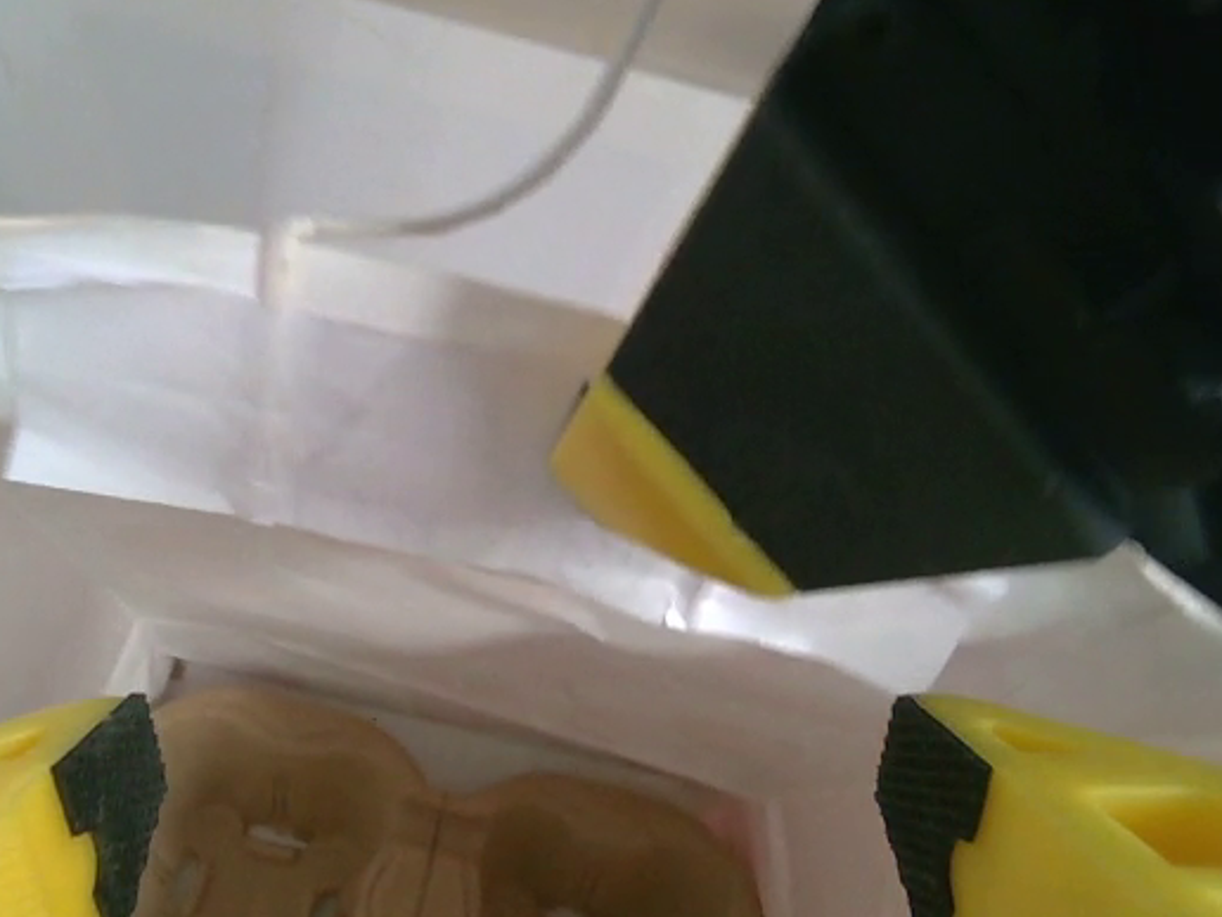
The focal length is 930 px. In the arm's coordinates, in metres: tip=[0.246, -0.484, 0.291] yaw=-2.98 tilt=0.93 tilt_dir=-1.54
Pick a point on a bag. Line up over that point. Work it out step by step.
Bag: at (335, 420)
Spot straight below the gripper: (392, 828)
Offset right in the image: about -0.022 m
Offset up in the image: about 0.050 m
Image right, in the arm's axes = (cos(yaw), sin(yaw)) = (cos(-2.98), sin(-2.98)) = (-0.987, -0.161)
Image up, in the arm's axes = (-sin(yaw), cos(yaw)) = (0.161, -0.987)
Move = offset right * image right + offset up * image up = -0.022 * (-0.987, -0.161) + 0.050 * (0.161, -0.987) = (0.030, -0.046) m
Goal = tip + move = (0.246, -0.484) + (0.030, -0.046) = (0.276, -0.530) m
Length of the move = sqrt(0.030^2 + (-0.046)^2) = 0.055 m
Lined up before the move (within 0.02 m)? 0.055 >= 0.02, so no
